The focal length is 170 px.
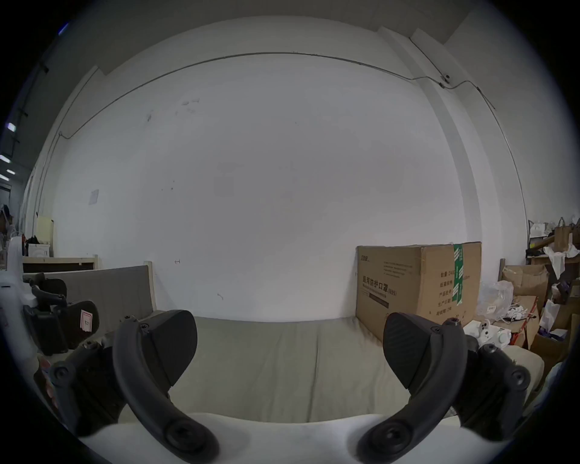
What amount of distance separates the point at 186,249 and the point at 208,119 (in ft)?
3.54

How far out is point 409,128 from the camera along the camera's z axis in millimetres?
1189

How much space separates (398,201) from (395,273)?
0.72 m

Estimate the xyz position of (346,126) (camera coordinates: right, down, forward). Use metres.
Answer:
(0.453, -0.855, 1.168)

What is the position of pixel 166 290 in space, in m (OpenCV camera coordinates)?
(-0.923, 0.435, 1.020)

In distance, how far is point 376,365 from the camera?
19.87 inches

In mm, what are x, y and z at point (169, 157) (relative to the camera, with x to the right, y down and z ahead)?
(-1001, -619, 1102)

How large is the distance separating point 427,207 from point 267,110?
155.6 cm

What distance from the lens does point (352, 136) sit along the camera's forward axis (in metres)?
1.16

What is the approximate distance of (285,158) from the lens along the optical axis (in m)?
1.13

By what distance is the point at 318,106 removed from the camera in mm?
1177

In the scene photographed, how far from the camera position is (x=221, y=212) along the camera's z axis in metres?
1.08

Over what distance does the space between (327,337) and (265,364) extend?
0.39 m

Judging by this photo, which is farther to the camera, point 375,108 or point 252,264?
point 375,108

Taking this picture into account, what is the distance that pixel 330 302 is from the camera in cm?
106.9

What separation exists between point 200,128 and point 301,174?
3.136 ft

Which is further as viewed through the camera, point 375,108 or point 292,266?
point 375,108

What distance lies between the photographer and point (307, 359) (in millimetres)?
615

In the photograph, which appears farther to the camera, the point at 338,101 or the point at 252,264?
the point at 338,101

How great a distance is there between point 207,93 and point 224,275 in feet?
5.46

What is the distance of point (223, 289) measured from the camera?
104.6 centimetres
